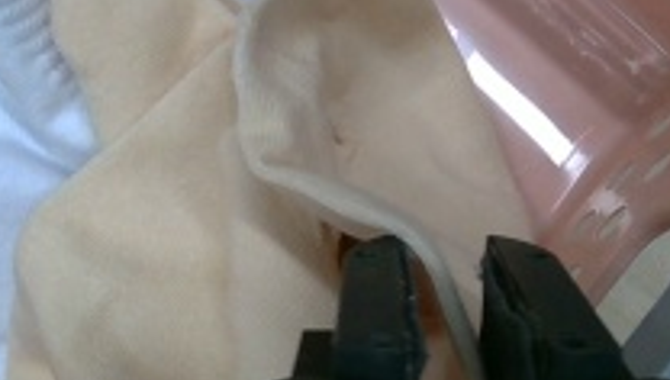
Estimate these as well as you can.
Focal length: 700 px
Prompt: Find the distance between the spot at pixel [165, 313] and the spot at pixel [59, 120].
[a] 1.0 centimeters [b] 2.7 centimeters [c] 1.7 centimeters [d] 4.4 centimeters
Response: [d]

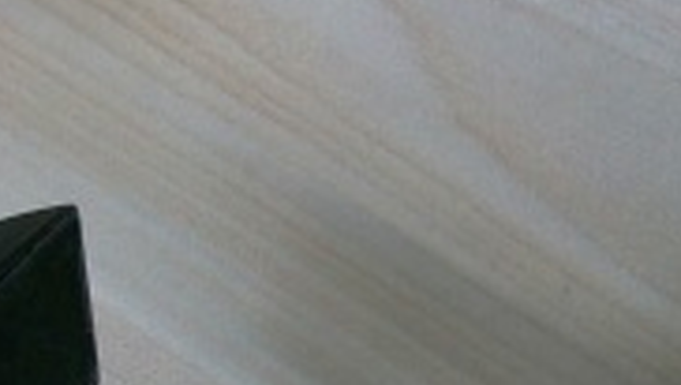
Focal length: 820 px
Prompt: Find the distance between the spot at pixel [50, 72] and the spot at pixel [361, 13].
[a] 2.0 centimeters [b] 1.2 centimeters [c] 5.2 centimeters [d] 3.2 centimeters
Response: [c]

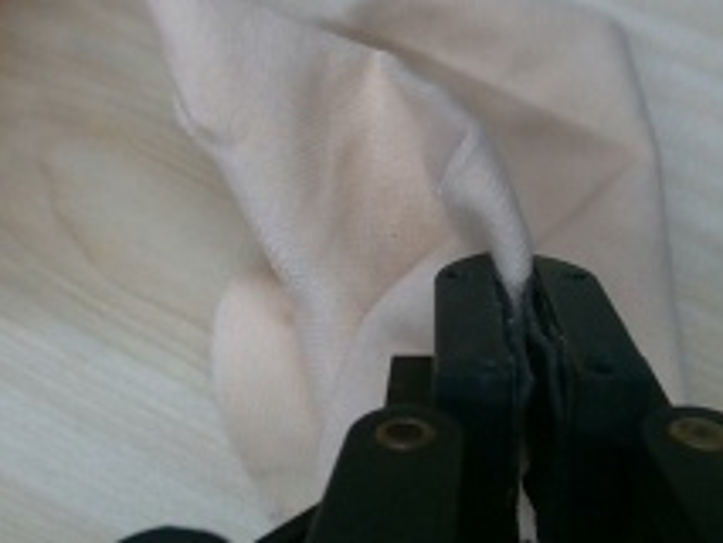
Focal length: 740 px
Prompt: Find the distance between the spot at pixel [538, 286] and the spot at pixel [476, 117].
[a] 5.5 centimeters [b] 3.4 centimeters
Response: [a]

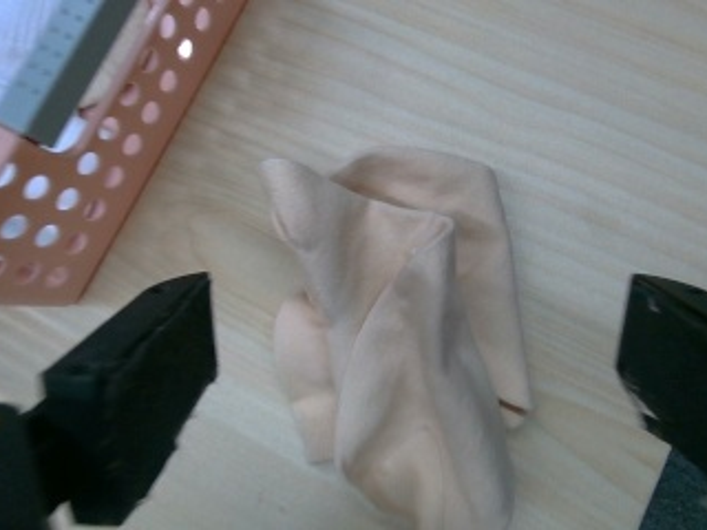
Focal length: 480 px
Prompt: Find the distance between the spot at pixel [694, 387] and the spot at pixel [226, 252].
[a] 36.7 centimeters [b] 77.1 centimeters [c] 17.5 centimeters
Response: [c]

